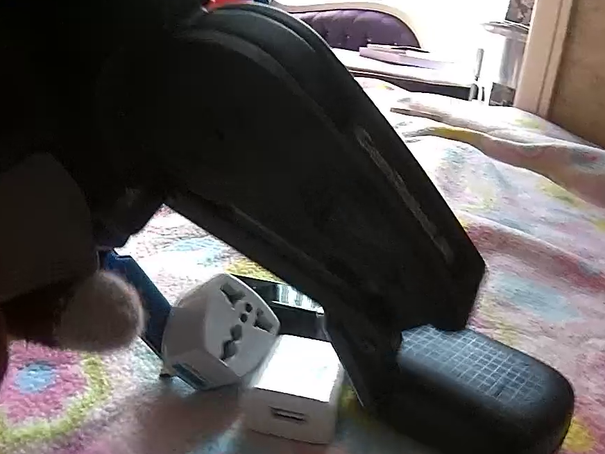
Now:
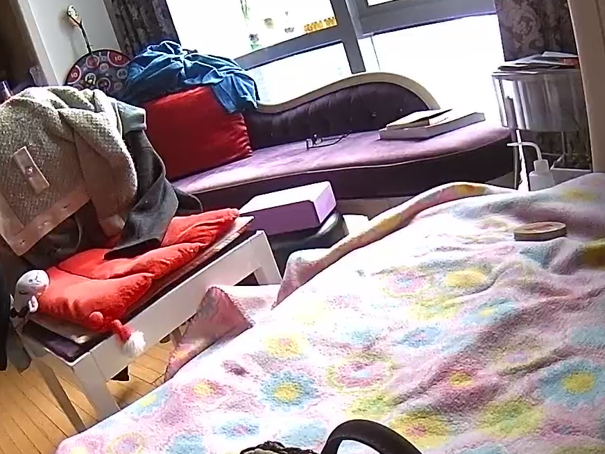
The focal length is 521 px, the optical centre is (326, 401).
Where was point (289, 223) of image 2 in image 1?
hidden
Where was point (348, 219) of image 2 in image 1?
hidden
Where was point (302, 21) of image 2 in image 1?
out of view
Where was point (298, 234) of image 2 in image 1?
hidden
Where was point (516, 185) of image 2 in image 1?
hidden
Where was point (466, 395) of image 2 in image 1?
hidden
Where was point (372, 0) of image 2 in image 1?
out of view
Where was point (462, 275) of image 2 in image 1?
hidden
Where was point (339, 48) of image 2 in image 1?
out of view
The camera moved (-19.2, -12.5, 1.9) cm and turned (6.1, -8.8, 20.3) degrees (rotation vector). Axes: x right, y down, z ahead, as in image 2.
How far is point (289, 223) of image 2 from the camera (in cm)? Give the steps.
Same point in image 1: hidden, so can't triangulate
Depth by eye ≈ 112.7 cm
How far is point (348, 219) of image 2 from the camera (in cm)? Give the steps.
Same point in image 1: hidden, so can't triangulate
Depth by eye ≈ 126.1 cm
